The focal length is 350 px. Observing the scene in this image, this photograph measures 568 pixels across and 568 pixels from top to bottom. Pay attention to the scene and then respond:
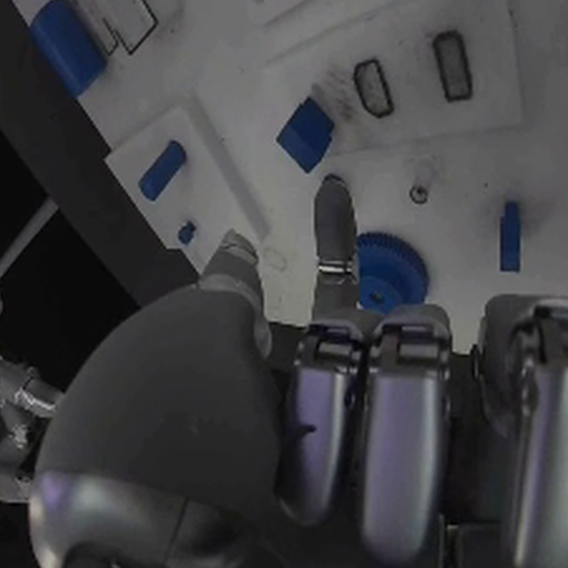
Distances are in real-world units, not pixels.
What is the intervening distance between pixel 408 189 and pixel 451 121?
4.6cm

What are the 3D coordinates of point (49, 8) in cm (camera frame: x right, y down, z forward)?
(-16.5, -15.7, 17.5)

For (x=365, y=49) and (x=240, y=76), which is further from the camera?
(x=240, y=76)

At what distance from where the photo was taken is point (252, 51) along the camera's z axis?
163 mm

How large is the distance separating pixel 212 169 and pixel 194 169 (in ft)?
0.059

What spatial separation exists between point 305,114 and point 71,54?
0.591 feet

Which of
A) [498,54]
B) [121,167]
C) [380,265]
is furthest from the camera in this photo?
[121,167]

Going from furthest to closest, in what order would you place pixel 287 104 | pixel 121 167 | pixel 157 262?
pixel 157 262 → pixel 121 167 → pixel 287 104

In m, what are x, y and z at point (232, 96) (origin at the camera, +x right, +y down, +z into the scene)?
(-0.030, -0.090, 0.190)

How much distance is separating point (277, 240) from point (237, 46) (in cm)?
12.2

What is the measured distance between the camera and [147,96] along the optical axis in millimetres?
225

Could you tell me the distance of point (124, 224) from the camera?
43.6 cm

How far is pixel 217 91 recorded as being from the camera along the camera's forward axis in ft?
0.633

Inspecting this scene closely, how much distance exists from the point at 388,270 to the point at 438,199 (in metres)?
0.051

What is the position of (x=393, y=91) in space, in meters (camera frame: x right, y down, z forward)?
(0.048, -0.066, 0.135)

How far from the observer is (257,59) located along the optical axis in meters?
0.165

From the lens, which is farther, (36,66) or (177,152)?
(36,66)

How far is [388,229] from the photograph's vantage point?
0.198 meters

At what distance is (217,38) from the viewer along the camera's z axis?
16.7 cm

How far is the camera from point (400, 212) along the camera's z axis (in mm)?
185

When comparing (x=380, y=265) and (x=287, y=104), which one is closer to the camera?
(x=287, y=104)

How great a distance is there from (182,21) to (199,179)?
92 millimetres

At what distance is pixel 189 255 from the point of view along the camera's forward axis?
0.350 metres
